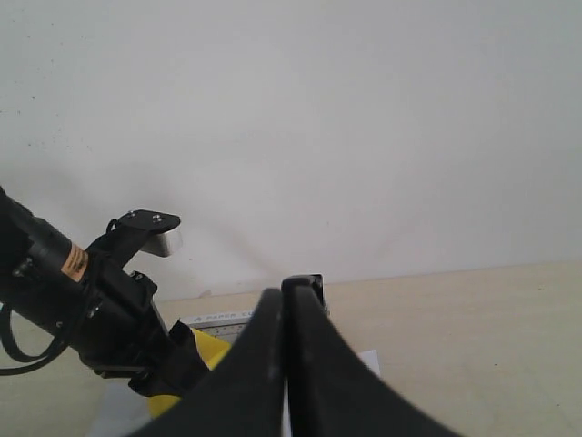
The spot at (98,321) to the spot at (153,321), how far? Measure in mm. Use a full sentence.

The spot at (153,321) lies at a distance from the spot at (98,321) of about 43mm.

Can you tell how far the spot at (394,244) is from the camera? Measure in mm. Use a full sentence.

Relative to the camera, the spot at (394,244) sits at a depth of 664mm.

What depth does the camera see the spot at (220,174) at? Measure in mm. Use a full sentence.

From the lens, the spot at (220,174) is about 650mm away.

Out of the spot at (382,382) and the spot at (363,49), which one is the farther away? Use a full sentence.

Comparing how far the spot at (382,382) and the spot at (363,49) are from the camera, the farther is the spot at (363,49).

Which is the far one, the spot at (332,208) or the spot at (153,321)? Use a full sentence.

Of the spot at (332,208) and the spot at (153,321), the one sitting further away is the spot at (332,208).

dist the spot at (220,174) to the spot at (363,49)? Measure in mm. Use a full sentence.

A straight line from the spot at (220,174) to the spot at (363,49) would be 260mm long.

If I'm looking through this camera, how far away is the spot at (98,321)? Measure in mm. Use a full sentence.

From the look of it, the spot at (98,321) is 314mm from the camera.

